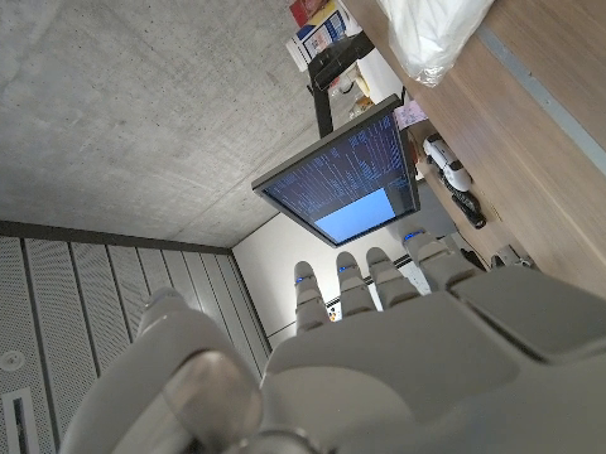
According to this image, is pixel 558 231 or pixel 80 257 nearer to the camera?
pixel 558 231

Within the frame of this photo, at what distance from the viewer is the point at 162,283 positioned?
1759mm

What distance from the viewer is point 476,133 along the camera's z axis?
0.400m

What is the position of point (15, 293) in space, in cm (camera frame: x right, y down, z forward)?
(-117.3, 24.8, 105.3)

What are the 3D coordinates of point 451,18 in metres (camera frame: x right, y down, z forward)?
(0.112, -0.146, 0.230)

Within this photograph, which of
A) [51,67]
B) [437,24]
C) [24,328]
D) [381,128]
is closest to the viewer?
[437,24]

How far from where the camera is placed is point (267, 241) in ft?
8.531

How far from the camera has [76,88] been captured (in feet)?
3.059

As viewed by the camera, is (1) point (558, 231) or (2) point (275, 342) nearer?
(1) point (558, 231)

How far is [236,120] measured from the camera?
142.3 centimetres

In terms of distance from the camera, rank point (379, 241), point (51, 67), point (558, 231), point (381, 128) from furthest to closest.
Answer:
point (379, 241)
point (51, 67)
point (381, 128)
point (558, 231)

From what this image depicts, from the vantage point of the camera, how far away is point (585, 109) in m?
0.225

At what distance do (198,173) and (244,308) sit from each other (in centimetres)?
122.9

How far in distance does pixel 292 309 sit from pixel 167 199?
4.360 ft

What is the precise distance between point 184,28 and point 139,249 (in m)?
1.261

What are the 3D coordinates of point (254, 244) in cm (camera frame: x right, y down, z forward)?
(-47.6, 15.4, 264.5)

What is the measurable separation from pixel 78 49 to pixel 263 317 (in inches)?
82.18

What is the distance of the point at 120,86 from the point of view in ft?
3.296

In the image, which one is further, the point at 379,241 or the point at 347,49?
the point at 379,241

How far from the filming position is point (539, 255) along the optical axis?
42.8 cm

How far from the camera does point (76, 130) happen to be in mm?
1035

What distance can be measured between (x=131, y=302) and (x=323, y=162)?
1.390 m

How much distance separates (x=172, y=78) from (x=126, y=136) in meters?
0.313
